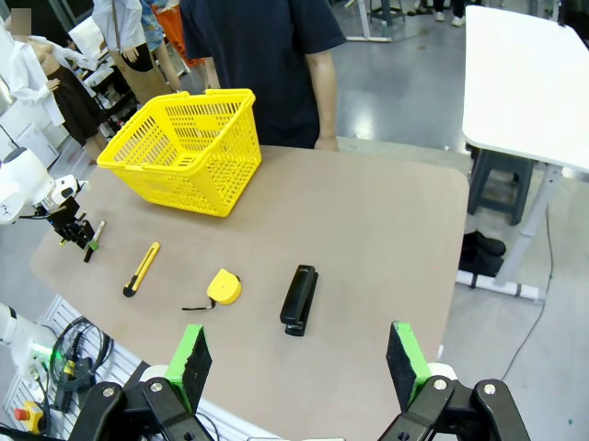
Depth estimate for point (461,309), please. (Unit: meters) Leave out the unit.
1.349
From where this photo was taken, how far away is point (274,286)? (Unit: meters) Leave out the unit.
0.604
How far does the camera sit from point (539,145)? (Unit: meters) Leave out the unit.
0.645
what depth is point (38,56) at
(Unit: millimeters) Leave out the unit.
1530
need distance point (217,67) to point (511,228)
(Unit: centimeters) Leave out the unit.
155.0
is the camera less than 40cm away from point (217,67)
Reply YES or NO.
NO
